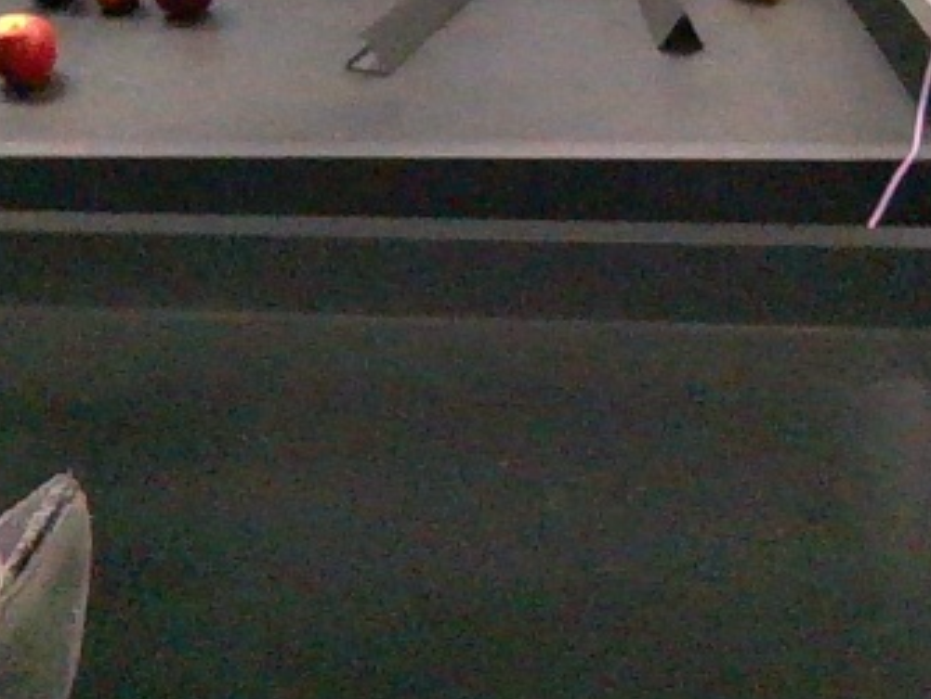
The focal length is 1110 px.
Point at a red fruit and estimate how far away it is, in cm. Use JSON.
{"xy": [20, 43], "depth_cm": 116.6}
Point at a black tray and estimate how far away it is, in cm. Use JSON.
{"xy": [528, 550], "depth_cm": 62.4}
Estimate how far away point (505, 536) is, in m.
0.632
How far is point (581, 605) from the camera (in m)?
0.589
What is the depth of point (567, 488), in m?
0.663
